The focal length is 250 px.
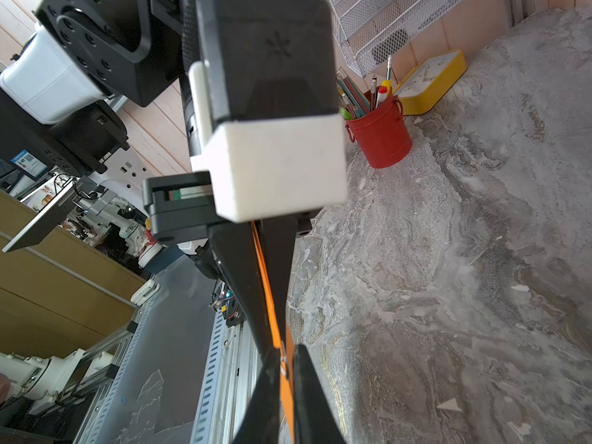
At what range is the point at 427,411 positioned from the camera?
0.25 meters

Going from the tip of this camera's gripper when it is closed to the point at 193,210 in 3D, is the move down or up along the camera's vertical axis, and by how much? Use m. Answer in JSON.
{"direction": "up", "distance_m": 0.054}

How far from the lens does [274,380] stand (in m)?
0.08

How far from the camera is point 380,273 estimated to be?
0.38 m

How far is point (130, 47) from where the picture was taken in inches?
5.66

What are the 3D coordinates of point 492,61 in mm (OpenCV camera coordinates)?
(406, -311, 522)

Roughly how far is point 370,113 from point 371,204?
155 millimetres

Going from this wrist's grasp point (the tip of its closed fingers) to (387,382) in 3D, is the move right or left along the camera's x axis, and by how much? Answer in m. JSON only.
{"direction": "right", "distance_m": 0.106}

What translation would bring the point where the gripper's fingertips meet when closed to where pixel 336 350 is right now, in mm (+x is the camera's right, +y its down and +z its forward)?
(58, 116, 249)

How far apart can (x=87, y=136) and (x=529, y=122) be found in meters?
0.63

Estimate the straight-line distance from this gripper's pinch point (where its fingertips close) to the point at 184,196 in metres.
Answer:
0.08

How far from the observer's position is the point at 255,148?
6.1cm

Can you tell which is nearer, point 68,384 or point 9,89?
point 9,89

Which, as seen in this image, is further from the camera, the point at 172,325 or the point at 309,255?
the point at 172,325

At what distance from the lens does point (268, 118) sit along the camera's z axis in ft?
0.20

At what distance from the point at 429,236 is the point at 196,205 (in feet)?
1.15

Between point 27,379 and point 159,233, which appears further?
point 27,379

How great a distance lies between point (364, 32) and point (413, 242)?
1.387 feet

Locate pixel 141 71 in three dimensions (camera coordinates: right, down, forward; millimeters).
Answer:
(-96, -87, 149)

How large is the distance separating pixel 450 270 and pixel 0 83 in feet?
1.76

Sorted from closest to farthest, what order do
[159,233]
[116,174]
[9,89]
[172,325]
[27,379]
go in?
[159,233], [9,89], [116,174], [172,325], [27,379]

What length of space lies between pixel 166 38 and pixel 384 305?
34.8 centimetres

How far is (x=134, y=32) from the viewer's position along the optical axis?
5.50 inches

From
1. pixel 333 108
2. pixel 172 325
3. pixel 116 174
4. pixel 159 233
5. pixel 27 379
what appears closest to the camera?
pixel 333 108

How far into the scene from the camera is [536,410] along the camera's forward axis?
212 mm

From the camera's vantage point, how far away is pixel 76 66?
7.69 inches

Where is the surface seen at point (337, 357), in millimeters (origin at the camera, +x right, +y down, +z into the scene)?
(56, 171, 338)
